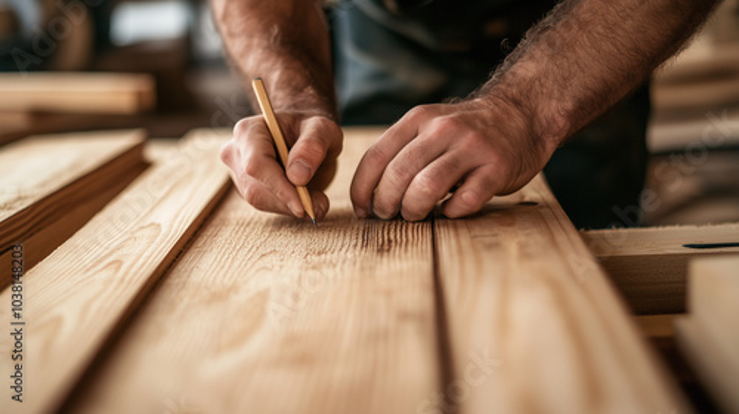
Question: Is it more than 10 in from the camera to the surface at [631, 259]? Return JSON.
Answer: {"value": true}

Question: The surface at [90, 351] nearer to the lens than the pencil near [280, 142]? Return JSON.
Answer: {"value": true}

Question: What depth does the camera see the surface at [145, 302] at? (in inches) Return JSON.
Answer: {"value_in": 27.5}

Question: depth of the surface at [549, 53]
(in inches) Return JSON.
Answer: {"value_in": 34.1}

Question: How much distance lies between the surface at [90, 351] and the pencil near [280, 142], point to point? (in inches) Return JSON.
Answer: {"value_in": 10.9}

